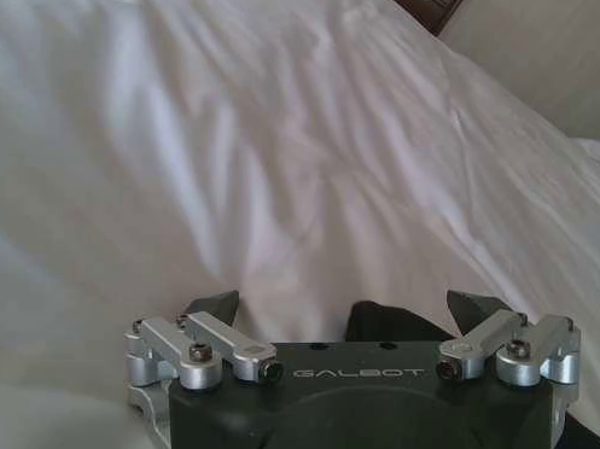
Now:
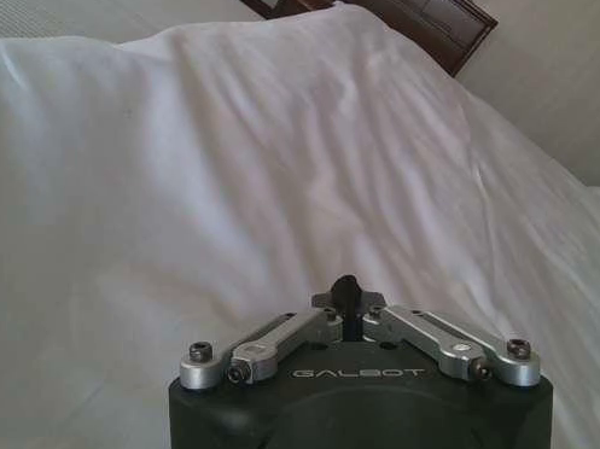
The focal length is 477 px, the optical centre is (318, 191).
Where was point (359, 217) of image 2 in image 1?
[334, 153]
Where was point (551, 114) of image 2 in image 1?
[534, 71]
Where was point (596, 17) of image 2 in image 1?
out of view
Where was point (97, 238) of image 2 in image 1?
[64, 159]
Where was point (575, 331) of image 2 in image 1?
[552, 261]
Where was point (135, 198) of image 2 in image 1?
[102, 126]
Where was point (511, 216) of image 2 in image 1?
[489, 158]
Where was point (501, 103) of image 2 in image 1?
[484, 62]
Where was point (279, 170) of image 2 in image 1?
[251, 108]
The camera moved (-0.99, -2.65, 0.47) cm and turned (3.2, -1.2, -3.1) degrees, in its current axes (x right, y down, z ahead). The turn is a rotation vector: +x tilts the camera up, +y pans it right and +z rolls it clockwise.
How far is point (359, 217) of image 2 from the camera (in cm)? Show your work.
Same point in image 1: (334, 153)
Lens distortion: small
With the camera's turn undone = (334, 153) rotated by (-3.2, 1.2, 3.1) degrees = (345, 181)
Shift in y = 181 − 217 = -36 px
Pixels from centre = 181 − 191 = -10 px
Depth = (focal length × move down − pixels from centre × move ahead) / shift = (477 × (-2.65) − (-10) × 0.47) / (-36) = (-1264.05 − (-4.7)) / (-36) = -1259.35 / (-36) = 35.0 cm
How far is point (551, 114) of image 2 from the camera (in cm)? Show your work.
Same point in image 1: (534, 71)
Lens distortion: small
With the camera's turn undone = (534, 71) rotated by (-3.2, 1.2, 3.1) degrees = (549, 110)
Shift in y = 110 − 114 = -4 px, too small to triangulate
Depth ≈ 331.2 cm
